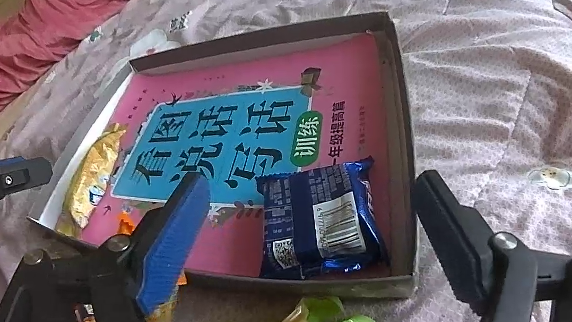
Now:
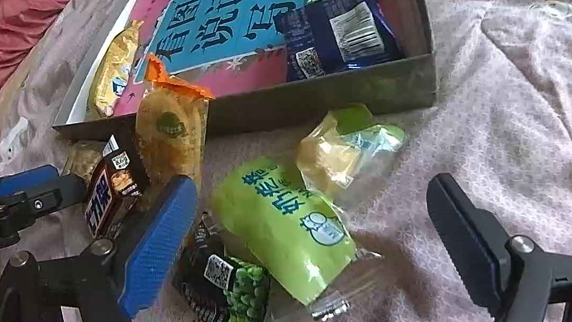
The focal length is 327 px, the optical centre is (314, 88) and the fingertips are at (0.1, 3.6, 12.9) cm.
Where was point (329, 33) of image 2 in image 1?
[310, 225]
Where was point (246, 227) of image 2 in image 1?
out of view
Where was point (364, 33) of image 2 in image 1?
[347, 235]
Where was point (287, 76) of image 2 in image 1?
[262, 265]
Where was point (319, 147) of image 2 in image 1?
out of view
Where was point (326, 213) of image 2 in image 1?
out of view
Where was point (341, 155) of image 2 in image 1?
out of view
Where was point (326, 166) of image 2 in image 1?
out of view
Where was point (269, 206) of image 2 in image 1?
out of view
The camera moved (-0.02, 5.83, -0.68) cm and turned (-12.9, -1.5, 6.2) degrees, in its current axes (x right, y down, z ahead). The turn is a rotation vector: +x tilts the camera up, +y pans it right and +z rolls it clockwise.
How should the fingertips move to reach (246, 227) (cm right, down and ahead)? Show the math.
Same point in image 1: out of view, so can't triangulate
Estimated depth ≈ 12.8 cm
Right of the camera ≈ -2.9 cm
Down from the camera ≈ 5.9 cm
From the fingertips = (right, down, depth) − fingertips = (-2.9, 5.9, 12.8) − (0.1, 3.6, 12.9) = (-3.0, 2.3, -0.1) cm
Is that point where the fingertips would close? no
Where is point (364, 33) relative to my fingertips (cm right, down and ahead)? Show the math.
Same point in image 1: (347, 235)
Lens distortion: too large to triangulate
Estimated depth ≈ 15.4 cm
Right of the camera = (x − centre x) × depth ÷ focal length = (364 − 314) × 15.4 ÷ 327 = 2.4 cm
Down from the camera = (y − centre y) × depth ÷ focal length = (33 − 88) × 15.4 ÷ 327 = -2.6 cm
From the fingertips = (right, down, depth) − fingertips = (2.4, -2.6, 15.4) − (0.1, 3.6, 12.9) = (2.3, -6.2, 2.5) cm
Is that point where the fingertips would close? no
